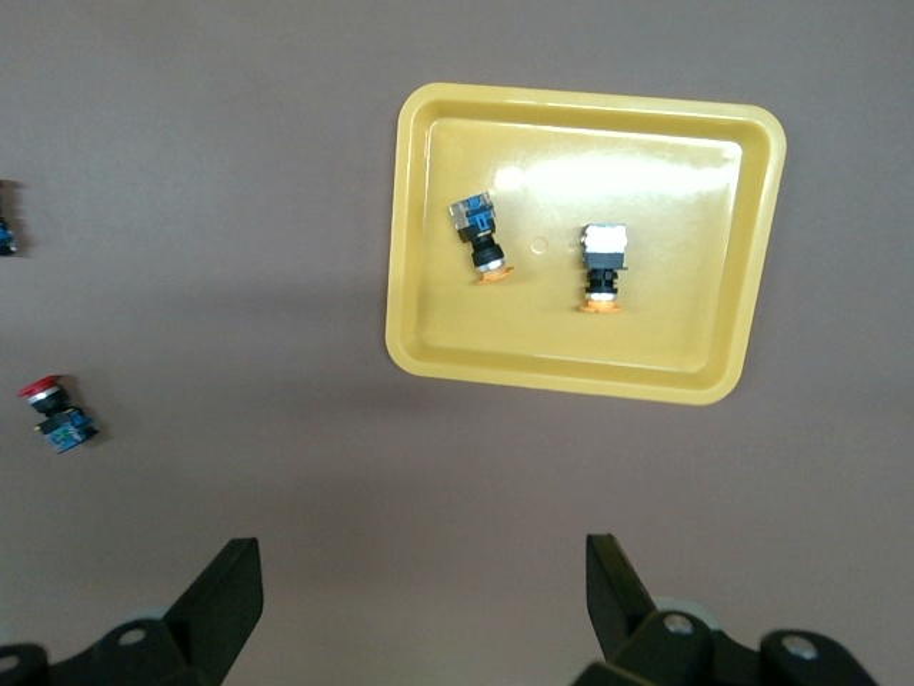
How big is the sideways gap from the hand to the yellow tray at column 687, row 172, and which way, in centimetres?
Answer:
21.8 cm to the right to line up with the yellow tray at column 687, row 172.
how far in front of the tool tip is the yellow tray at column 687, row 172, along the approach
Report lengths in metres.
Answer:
Approximately 0.351 m.
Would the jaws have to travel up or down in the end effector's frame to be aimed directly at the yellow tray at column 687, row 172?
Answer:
In the gripper's frame, the vertical direction toward the yellow tray at column 687, row 172 is up.
